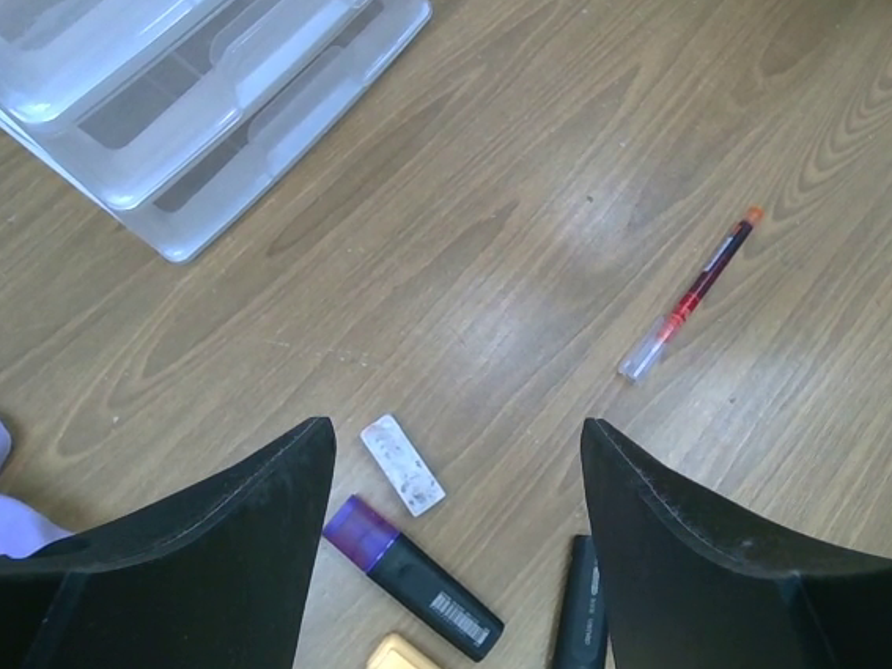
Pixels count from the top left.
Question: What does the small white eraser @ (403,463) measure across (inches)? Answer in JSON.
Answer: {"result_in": 0.8}

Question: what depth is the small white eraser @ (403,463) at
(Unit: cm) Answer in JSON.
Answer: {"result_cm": 32.8}

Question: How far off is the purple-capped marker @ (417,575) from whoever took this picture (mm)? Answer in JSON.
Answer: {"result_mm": 313}

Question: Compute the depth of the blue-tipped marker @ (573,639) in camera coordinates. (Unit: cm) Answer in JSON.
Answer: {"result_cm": 31.3}

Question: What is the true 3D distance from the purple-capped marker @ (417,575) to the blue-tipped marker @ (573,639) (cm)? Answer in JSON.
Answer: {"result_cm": 8.6}

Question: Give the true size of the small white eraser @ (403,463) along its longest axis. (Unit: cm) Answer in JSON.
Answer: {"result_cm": 5.5}

